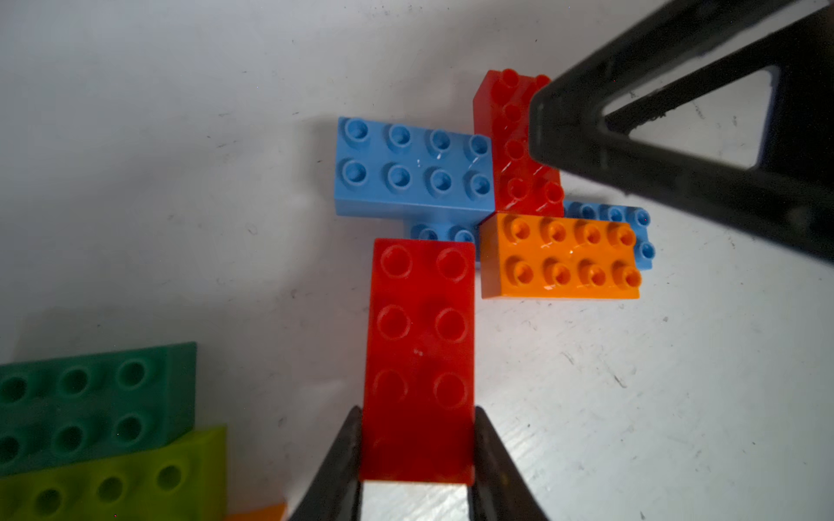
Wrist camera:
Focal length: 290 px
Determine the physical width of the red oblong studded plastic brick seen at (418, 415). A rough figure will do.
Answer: about 3cm
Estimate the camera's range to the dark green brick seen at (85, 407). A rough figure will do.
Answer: about 10cm
